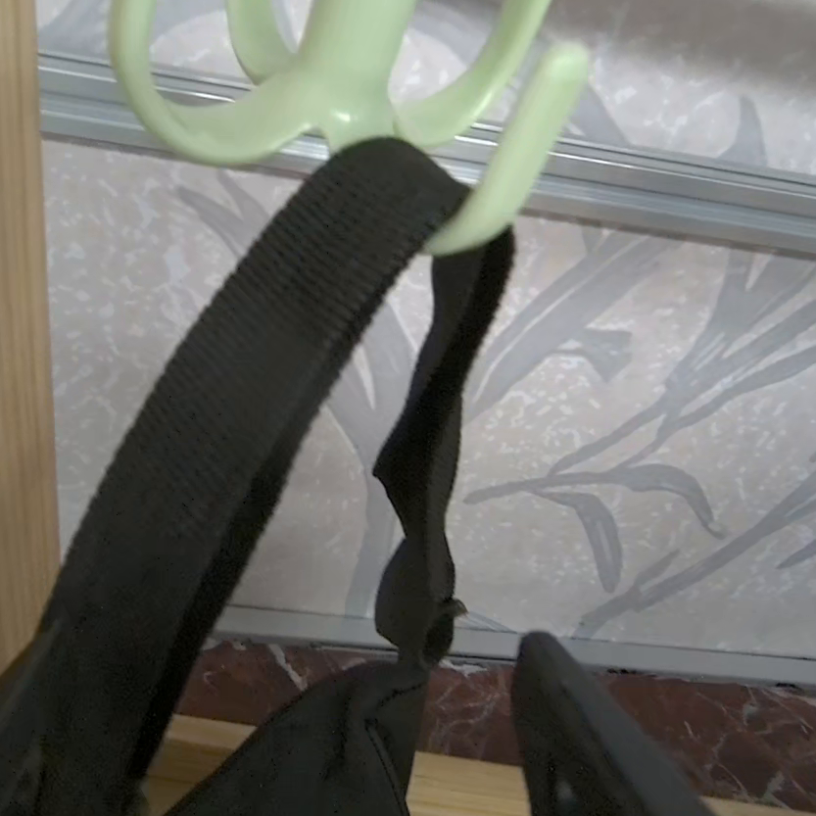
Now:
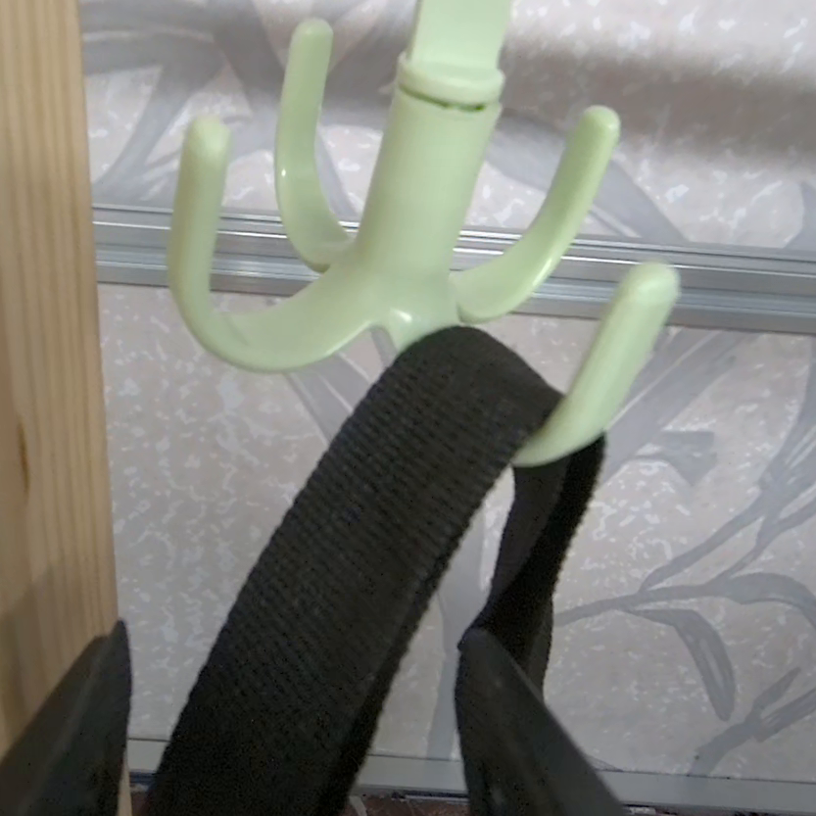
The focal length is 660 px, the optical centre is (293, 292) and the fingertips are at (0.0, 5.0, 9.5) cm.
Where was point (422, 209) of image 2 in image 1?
[366, 5]
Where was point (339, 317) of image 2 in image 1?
[279, 119]
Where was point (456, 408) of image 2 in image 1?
[379, 198]
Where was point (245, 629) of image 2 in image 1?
[169, 393]
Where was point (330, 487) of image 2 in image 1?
[258, 270]
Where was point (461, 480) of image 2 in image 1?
[378, 255]
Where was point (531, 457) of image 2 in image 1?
[445, 244]
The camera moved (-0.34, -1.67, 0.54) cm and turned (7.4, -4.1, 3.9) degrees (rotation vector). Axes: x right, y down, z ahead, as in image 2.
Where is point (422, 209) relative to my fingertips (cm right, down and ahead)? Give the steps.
Match in image 1: (366, 5)
Lens distortion: small, but non-square pixels can throw off triangulation
Estimated depth: about 9.6 cm
Right of the camera = (x - centre x) * depth / focal length = (422 - 293) * 9.6 / 660 = 1.9 cm
Down from the camera = (y - centre y) * depth / focal length = (209 - 292) * 9.6 / 660 = -1.2 cm
From the fingertips = (right, down, depth) - fingertips = (1.9, -1.2, 9.6) - (0.0, 5.0, 9.5) = (1.9, -6.2, 0.1) cm
Would the fingertips close on that exact spot? no
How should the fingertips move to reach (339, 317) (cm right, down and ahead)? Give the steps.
Match in image 1: (279, 119)
Lens distortion: small, but non-square pixels can throw off triangulation
Estimated depth: about 10.4 cm
Right of the camera = (x - centre x) * depth / focal length = (339 - 293) * 10.4 / 660 = 0.7 cm
Down from the camera = (y - centre y) * depth / focal length = (317 - 292) * 10.4 / 660 = 0.4 cm
From the fingertips = (right, down, depth) - fingertips = (0.7, 0.4, 10.4) - (0.0, 5.0, 9.5) = (0.7, -4.6, 0.9) cm
Would the fingertips close on that exact spot? no
